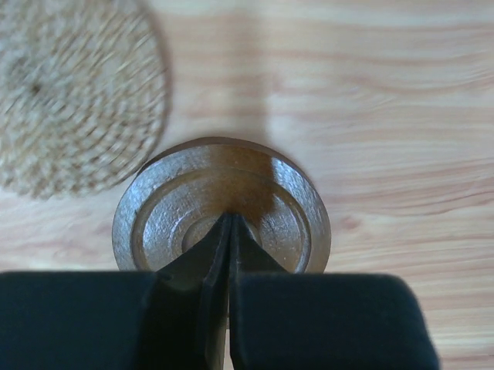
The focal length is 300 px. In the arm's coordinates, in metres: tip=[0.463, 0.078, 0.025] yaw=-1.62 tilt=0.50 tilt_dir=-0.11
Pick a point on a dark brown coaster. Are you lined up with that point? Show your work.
Dark brown coaster: at (258, 181)
Where the gripper would land: (231, 218)
Offset right in the picture ≈ 0.014 m
Offset up in the picture ≈ 0.022 m
Picture right, in the arm's axes = (cos(yaw), sin(yaw)) = (cos(-1.62), sin(-1.62)) = (-0.049, -0.999)
Picture up, in the arm's axes = (-sin(yaw), cos(yaw)) = (0.999, -0.049)
Move = offset right * picture right + offset up * picture up = 0.014 * (-0.049, -0.999) + 0.022 * (0.999, -0.049) = (0.021, -0.015) m
Goal = tip + move = (0.463, 0.078) + (0.021, -0.015) = (0.484, 0.063) m
Distance to move = sqrt(0.021^2 + (-0.015)^2) = 0.026 m
Lined up (within 0.02 m)? 0.026 >= 0.02, so no
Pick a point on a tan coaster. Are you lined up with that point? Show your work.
Tan coaster: at (69, 92)
Where the gripper would land: (231, 218)
Offset right in the picture ≈ -0.067 m
Offset up in the picture ≈ 0.063 m
Picture right, in the arm's axes = (cos(yaw), sin(yaw)) = (cos(-1.62), sin(-1.62)) = (-0.049, -0.999)
Picture up, in the arm's axes = (-sin(yaw), cos(yaw)) = (0.999, -0.049)
Move = offset right * picture right + offset up * picture up = -0.067 * (-0.049, -0.999) + 0.063 * (0.999, -0.049) = (0.066, 0.064) m
Goal = tip + move = (0.463, 0.078) + (0.066, 0.064) = (0.529, 0.142) m
Distance to move = sqrt(0.066^2 + 0.064^2) = 0.092 m
Lined up (within 0.02 m)? 0.092 >= 0.02, so no
